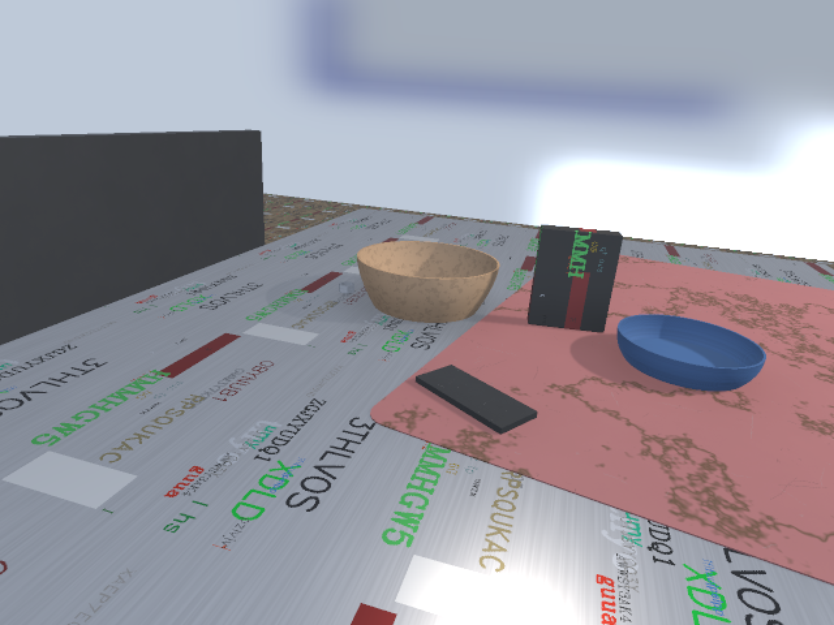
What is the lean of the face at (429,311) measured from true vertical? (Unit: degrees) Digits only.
25
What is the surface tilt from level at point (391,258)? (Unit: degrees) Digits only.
73
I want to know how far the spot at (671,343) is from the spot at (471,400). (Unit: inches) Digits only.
7
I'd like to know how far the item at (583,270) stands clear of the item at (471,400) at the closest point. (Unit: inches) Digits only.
4
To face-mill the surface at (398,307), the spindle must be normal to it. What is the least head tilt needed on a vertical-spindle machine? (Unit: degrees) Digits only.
64
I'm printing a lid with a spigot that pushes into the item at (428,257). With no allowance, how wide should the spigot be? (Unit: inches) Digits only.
4
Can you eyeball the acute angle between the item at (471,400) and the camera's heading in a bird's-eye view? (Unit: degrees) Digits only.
42
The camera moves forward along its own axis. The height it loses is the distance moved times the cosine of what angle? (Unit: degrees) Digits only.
70
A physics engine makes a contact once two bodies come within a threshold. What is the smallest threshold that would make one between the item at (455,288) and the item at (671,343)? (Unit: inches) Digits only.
4
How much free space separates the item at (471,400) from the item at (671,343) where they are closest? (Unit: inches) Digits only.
4
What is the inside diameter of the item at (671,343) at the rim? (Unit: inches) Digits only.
3
